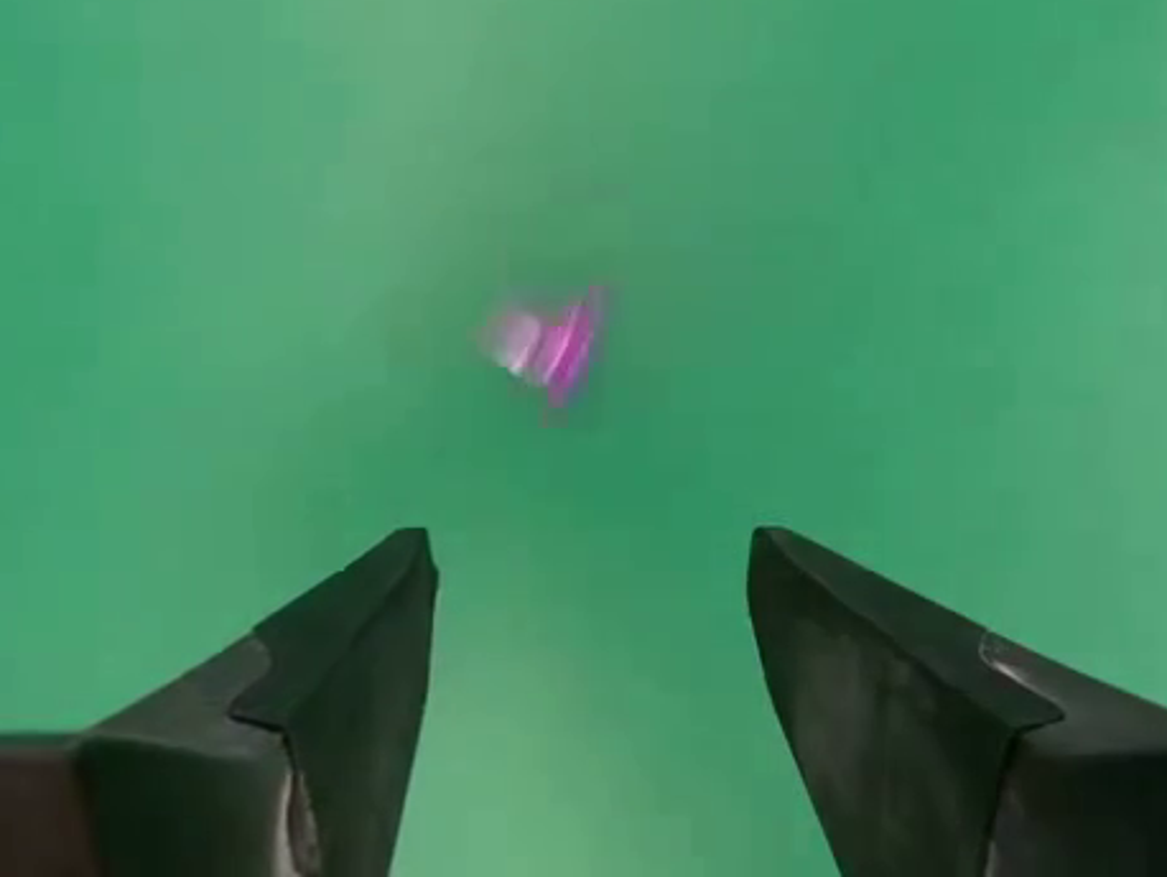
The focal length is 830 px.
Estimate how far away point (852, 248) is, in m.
0.154
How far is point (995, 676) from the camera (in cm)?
6.6
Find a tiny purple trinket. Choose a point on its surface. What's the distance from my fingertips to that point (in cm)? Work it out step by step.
Where the fingertips would meet: at (592, 569), depth ≈ 11.0 cm
Tiny purple trinket: at (538, 342), depth ≈ 15.4 cm
Forward = object depth − fingertip depth = 15.4 − 11.0 = 4.4 cm
Right of the fingertips ≈ -0.6 cm
Down from the fingertips ≈ -3.4 cm
Distance = √(forward² + right² + down²) = √(4.4² + (-0.6)² + (-3.4)²) = 5.6 cm
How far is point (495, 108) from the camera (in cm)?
15.3
